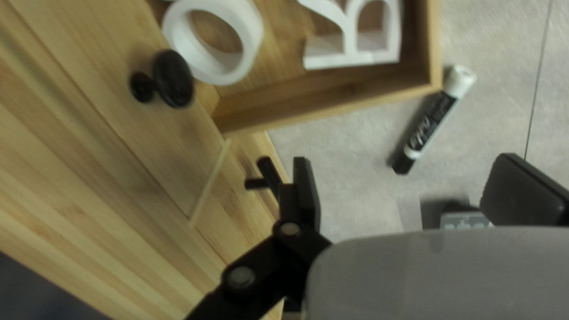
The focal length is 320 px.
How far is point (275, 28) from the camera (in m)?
0.252
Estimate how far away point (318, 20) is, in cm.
24.4
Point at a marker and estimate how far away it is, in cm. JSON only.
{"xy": [461, 78], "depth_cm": 25.2}
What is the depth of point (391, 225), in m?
0.419
